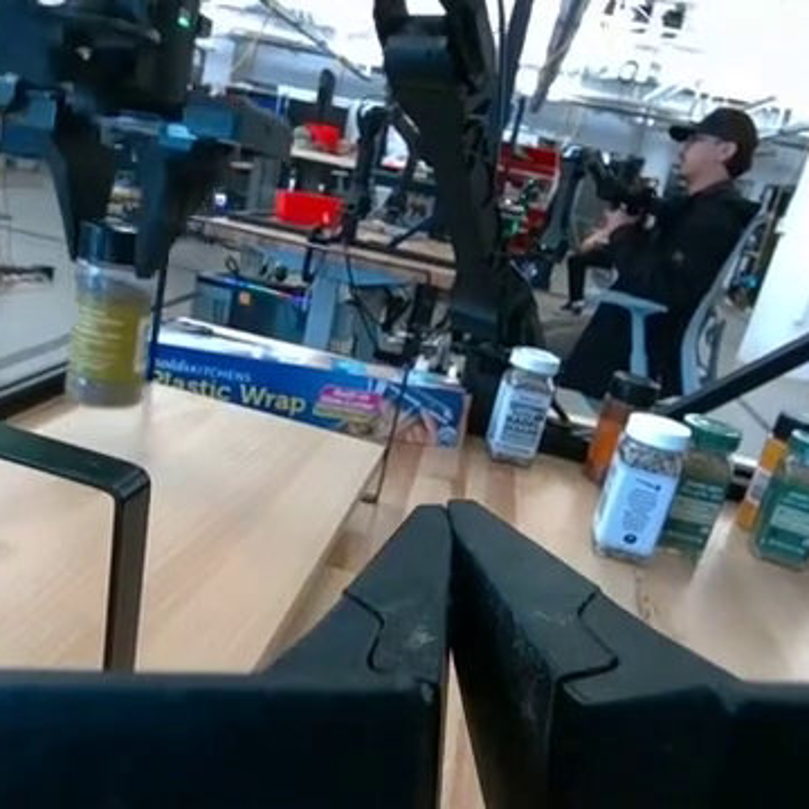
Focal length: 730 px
Q: The green-lidded jar at column 708, row 468 — depth?
A: 56.2 centimeters.
Q: The blue box at column 329, row 392 — depth?
A: 67.9 centimeters.
Q: The white-lidded jar at column 639, row 491 — depth?
A: 53.4 centimeters.
Q: Need to know how long the white-lidded jar at column 639, row 491 is before moving on.
A: 10.8 centimeters.
Q: Would you mind estimating how wide the white-lidded jar at column 639, row 491 is?
A: 4.7 centimeters.
